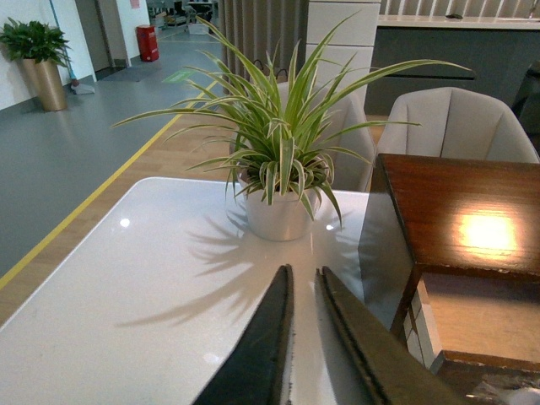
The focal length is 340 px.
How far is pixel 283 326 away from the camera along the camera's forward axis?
73 mm

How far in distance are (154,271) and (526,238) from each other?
0.558 m

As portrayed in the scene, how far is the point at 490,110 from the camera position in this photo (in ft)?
3.407

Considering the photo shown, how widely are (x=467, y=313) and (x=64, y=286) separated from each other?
617 mm

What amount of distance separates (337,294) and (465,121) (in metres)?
1.197

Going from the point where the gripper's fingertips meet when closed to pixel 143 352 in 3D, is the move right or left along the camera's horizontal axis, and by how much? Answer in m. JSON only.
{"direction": "left", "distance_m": 0.189}

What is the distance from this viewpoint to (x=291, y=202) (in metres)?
0.615

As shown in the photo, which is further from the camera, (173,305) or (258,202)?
(258,202)

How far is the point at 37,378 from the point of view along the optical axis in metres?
0.447

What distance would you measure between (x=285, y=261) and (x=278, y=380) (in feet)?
1.920

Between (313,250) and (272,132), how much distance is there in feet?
0.870

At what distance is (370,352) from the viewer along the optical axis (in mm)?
65

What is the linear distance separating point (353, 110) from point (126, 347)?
3.009 feet

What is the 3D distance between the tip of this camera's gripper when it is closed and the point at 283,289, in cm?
1.7

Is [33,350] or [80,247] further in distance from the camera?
[80,247]

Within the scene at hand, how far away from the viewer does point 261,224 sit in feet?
2.196

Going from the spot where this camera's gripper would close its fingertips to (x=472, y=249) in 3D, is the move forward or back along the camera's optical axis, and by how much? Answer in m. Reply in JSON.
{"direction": "forward", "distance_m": 0.248}

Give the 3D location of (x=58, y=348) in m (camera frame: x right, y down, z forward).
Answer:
(-0.305, 0.205, 0.482)

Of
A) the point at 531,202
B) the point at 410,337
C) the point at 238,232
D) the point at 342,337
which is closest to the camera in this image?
the point at 342,337

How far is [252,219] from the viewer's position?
68.1cm

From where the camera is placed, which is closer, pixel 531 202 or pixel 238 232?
pixel 531 202

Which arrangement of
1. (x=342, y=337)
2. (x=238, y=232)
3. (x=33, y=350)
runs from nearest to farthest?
(x=342, y=337), (x=33, y=350), (x=238, y=232)

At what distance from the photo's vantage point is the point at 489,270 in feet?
1.065

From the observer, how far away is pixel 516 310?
38.7cm

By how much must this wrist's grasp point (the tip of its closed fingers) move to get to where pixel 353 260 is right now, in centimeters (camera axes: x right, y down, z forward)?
(15.4, 8.1, 54.5)

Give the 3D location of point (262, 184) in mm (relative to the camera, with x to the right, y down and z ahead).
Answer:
(-11, -38, 560)

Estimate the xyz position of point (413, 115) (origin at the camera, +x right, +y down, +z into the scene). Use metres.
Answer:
(0.475, -0.304, 1.106)
